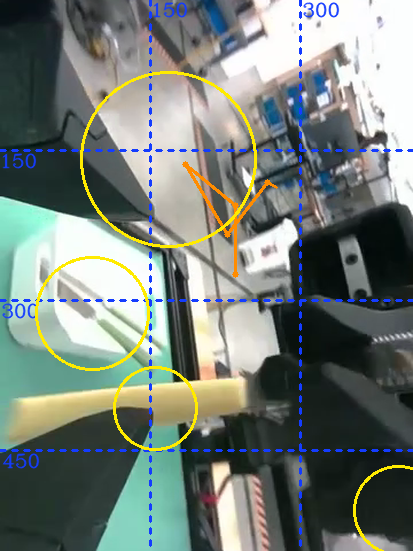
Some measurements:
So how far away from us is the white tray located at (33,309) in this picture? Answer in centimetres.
37 centimeters.
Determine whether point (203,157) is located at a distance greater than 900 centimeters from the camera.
No.
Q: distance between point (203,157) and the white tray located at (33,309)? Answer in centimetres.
366 centimeters.
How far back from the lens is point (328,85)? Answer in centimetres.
509 centimeters.
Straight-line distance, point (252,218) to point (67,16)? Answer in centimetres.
279 centimeters.
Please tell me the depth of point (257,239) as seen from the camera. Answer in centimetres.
387 centimeters.
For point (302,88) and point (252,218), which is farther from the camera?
Point (302,88).
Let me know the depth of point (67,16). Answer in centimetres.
231 centimeters.
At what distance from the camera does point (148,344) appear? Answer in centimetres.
49 centimeters.
